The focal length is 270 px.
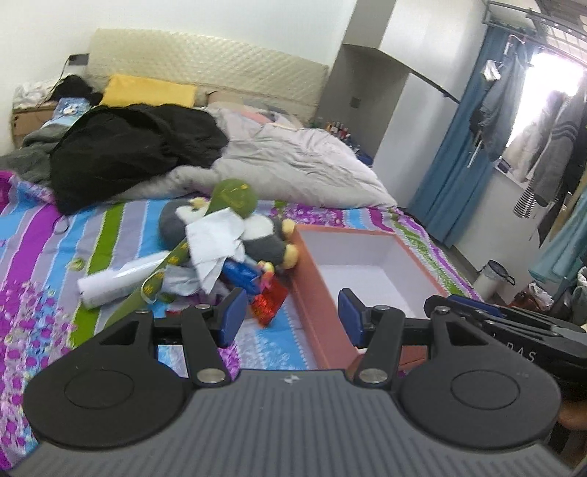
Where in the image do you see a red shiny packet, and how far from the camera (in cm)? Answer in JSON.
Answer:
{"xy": [268, 303], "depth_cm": 50.8}

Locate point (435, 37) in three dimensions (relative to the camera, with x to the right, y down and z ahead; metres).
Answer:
(1.104, -1.506, 1.521)

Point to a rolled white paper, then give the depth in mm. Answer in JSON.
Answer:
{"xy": [117, 283], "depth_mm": 417}

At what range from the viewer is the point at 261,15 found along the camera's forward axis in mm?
1551

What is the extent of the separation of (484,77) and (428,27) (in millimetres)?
563

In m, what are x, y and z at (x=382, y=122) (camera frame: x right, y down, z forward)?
(0.715, -0.876, 2.009)

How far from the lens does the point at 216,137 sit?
1009 millimetres

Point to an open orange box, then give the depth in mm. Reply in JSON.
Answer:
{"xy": [319, 294], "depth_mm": 486}

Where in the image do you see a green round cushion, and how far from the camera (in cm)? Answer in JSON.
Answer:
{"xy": [235, 196], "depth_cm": 57.9}

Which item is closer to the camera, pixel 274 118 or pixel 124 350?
pixel 124 350

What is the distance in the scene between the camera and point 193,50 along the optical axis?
1511mm

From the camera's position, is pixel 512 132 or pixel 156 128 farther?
pixel 512 132

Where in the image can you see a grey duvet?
(301,165)

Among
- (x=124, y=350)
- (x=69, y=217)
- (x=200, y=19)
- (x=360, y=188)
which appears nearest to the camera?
(x=124, y=350)

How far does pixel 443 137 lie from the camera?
223.1cm

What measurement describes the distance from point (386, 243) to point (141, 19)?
6.809 ft

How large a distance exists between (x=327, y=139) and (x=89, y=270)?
1369 mm

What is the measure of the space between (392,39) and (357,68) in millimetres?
556

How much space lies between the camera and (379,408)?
1.89 inches

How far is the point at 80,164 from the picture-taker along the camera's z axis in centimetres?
52.9

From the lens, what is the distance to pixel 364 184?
1.249 meters

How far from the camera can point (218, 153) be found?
913mm

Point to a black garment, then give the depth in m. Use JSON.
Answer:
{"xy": [128, 147], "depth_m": 0.597}
